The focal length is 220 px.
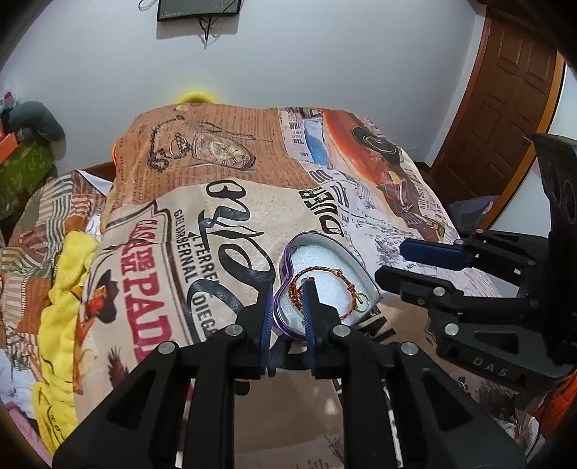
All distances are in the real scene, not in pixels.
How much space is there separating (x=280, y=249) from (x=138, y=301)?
0.491 ft

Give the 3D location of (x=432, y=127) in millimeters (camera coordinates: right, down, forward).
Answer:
(1326, -973, 1559)

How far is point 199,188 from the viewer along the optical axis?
0.30 metres

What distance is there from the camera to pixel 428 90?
1.25 metres

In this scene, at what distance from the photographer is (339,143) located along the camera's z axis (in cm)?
55.5

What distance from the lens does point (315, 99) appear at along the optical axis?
3.861 feet

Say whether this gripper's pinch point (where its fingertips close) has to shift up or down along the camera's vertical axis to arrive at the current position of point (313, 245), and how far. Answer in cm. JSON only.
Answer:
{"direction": "up", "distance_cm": 2.2}

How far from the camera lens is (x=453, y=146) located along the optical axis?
1.49m

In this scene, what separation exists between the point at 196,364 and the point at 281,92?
4.356 ft

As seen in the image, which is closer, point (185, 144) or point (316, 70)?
point (185, 144)

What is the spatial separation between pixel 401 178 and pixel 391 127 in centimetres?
130.0

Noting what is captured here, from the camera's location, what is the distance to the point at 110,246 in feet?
0.75

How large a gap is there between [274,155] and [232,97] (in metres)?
0.84

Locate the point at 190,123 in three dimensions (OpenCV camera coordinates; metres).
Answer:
(-0.216, -0.238, 0.407)

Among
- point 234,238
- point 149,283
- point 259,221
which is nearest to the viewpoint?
point 149,283

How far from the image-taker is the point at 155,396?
0.138 ft

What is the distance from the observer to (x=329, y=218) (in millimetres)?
271

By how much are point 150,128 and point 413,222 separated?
551 mm

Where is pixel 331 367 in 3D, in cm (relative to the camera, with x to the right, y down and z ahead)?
(1.5, 4.7, 6.6)

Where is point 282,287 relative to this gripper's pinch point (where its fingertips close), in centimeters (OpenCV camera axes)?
(-0.6, 1.2, 5.7)

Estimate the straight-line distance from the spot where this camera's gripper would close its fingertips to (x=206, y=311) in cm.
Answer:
9.3

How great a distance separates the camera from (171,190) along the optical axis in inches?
11.71

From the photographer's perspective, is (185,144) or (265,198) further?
(185,144)

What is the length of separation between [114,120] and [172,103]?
14.68 inches

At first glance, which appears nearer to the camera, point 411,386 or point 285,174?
point 411,386

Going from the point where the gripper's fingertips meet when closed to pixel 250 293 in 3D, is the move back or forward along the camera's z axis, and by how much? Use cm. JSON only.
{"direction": "forward", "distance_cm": 6.7}

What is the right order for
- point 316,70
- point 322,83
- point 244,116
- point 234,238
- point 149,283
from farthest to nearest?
1. point 322,83
2. point 316,70
3. point 244,116
4. point 234,238
5. point 149,283
